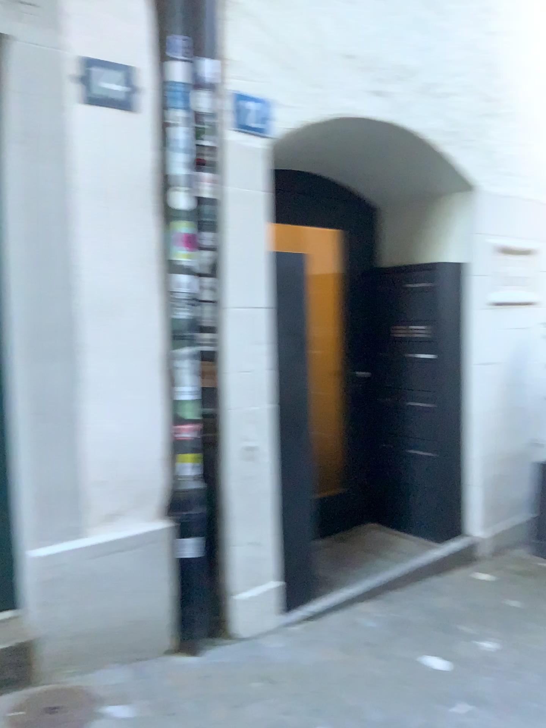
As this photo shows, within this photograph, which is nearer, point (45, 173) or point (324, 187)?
point (45, 173)

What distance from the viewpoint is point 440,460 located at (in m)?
3.90

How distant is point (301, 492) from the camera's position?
283cm

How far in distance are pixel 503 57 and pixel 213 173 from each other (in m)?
2.07

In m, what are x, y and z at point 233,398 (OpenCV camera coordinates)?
(-0.16, 0.18, 2.58)

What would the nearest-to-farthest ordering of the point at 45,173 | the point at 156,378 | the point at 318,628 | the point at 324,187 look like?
1. the point at 45,173
2. the point at 156,378
3. the point at 318,628
4. the point at 324,187

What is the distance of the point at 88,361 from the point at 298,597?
59.8 inches

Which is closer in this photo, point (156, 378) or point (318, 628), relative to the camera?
point (156, 378)

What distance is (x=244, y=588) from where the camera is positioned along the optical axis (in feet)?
9.16

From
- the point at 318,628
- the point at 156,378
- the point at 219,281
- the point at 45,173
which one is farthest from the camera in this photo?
the point at 318,628

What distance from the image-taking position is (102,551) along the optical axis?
2273 millimetres

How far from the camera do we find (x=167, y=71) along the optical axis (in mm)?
2418

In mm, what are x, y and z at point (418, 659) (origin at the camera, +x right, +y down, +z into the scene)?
(607, 1261, 2518)

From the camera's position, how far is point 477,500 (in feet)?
12.4

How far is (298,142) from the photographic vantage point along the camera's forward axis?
3.20 metres

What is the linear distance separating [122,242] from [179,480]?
1.00 m

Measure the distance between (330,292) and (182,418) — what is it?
0.99 m

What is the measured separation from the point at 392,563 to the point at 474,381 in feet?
3.89

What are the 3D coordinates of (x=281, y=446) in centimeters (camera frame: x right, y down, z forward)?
(4, 40, 269)

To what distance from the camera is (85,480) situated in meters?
2.26

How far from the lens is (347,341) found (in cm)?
388

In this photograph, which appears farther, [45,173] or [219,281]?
[219,281]

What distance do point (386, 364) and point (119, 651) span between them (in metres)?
2.18
